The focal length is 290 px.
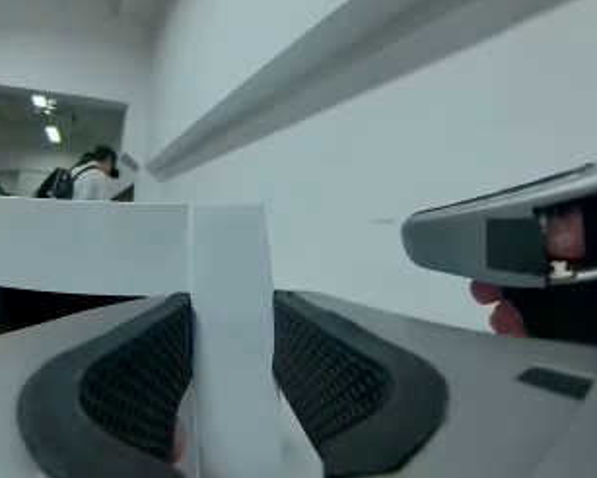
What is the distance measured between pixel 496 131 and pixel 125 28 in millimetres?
3182

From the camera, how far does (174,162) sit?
2.040m

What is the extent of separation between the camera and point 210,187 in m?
1.531

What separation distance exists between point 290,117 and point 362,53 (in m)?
0.353

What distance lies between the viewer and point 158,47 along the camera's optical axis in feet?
6.549

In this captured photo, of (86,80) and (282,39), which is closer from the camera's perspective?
(282,39)

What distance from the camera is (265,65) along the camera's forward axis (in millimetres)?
794

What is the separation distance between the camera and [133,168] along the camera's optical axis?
7.974 feet

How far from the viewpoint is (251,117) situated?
46.17 inches

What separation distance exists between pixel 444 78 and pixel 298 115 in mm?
504

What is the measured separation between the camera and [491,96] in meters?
0.506

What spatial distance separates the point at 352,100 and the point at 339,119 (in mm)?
70

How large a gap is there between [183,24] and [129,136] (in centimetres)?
126.7

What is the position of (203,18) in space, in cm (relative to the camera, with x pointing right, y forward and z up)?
(-46.6, 118.9, 114.7)

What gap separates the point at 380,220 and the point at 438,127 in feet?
0.854

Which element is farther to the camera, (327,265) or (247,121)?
(247,121)

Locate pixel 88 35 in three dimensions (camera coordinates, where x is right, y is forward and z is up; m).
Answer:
(-1.949, 1.840, 1.840)

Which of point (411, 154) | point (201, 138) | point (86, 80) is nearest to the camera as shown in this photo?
point (411, 154)

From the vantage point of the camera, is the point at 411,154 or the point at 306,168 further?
the point at 306,168

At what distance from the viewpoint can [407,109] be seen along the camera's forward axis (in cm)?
65.0

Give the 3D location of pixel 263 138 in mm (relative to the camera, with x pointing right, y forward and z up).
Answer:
(-131, 1117, 394)

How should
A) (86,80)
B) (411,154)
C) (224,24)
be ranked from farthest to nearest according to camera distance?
(86,80)
(224,24)
(411,154)

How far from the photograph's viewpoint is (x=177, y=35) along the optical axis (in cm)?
154.4
